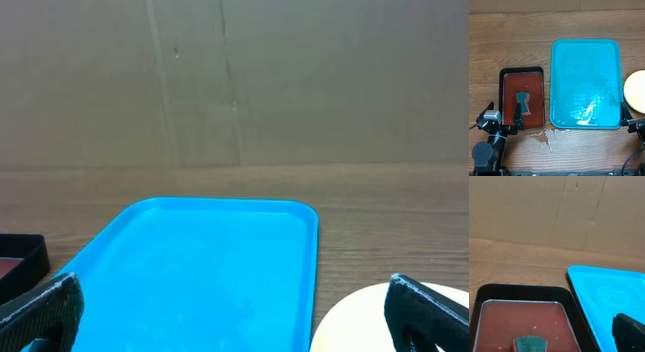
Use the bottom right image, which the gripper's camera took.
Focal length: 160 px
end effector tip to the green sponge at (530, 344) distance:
6.2 inches
